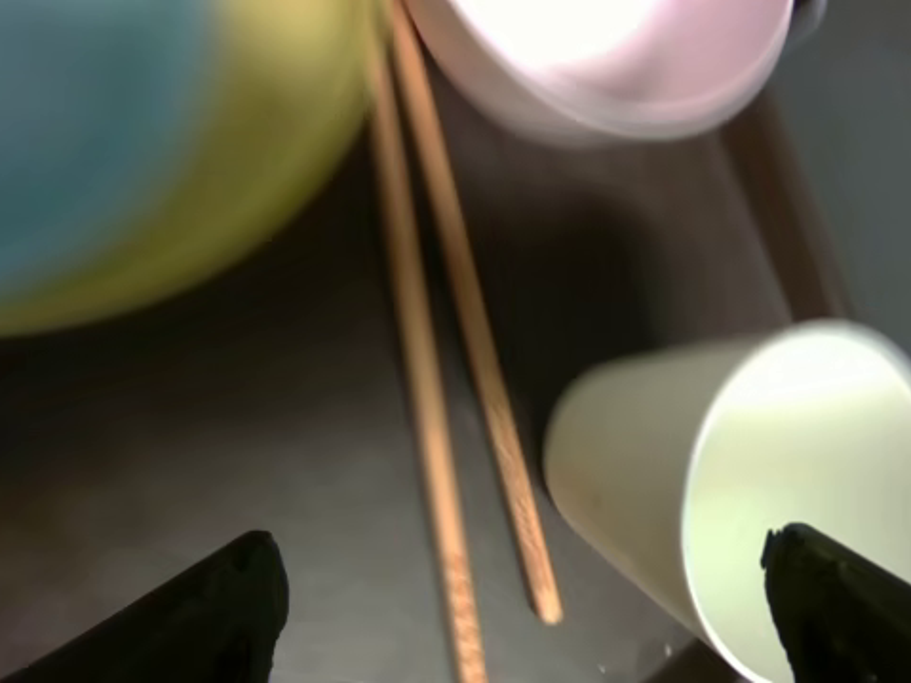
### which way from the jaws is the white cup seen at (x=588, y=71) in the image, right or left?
right

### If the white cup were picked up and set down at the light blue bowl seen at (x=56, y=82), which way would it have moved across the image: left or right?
left

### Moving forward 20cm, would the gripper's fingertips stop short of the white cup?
No.

